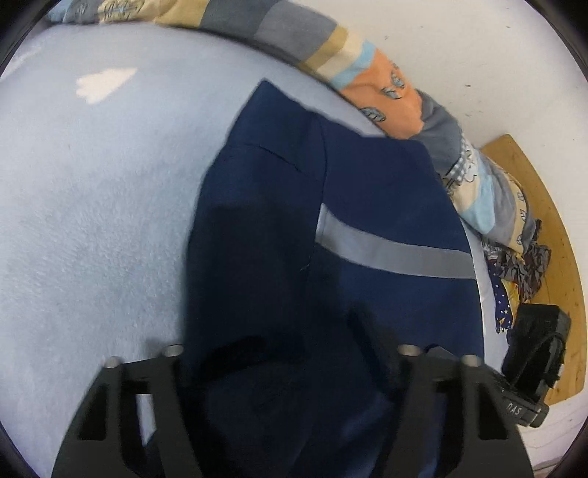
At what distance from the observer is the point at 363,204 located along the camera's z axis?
0.184 metres

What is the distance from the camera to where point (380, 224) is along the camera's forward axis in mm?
181

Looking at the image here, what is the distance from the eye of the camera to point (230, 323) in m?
0.103

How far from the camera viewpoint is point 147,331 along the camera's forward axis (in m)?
0.092

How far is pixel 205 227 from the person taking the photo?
4.86 inches

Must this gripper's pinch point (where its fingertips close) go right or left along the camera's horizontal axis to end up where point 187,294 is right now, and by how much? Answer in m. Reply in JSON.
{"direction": "left", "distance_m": 0.055}

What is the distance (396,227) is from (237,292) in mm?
145

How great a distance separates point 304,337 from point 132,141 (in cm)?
18.1

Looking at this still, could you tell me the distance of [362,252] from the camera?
0.166m

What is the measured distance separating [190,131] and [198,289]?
13.1 cm

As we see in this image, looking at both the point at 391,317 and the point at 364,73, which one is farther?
the point at 364,73

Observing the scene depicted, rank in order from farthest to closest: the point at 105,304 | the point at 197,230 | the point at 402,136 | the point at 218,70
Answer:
the point at 402,136 > the point at 218,70 > the point at 197,230 > the point at 105,304

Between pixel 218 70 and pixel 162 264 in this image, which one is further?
pixel 218 70

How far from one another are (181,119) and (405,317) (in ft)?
0.793

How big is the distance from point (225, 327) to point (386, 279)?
0.119m

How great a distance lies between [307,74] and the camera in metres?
0.332

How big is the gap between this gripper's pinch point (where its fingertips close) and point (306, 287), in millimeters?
15

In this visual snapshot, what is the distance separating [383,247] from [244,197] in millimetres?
113

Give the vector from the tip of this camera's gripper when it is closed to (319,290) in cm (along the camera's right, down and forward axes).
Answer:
(1.7, -0.7, 1.0)

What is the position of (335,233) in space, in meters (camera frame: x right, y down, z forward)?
(0.032, -0.010, 0.166)

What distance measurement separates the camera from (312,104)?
0.925 ft

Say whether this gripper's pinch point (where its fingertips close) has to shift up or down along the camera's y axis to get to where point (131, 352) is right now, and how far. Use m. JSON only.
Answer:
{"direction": "down", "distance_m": 0.018}

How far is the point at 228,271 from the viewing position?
4.53 inches

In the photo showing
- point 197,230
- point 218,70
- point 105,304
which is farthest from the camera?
point 218,70

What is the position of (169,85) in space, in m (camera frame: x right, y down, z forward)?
(-0.126, -0.166, 0.162)

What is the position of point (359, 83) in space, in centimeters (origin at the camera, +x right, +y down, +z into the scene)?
(12.0, -29.0, 31.0)
